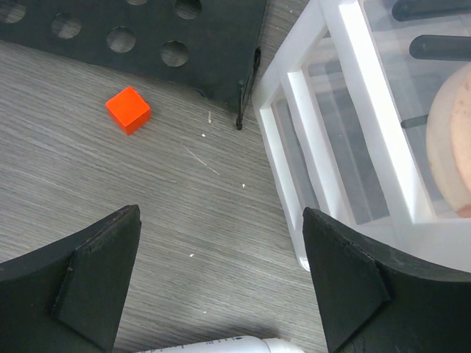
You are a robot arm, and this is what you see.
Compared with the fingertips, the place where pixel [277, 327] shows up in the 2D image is lower.
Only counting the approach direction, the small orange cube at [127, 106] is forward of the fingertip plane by 11.7 centimeters.
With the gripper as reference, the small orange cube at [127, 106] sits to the left.
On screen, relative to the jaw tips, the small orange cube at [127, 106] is higher.
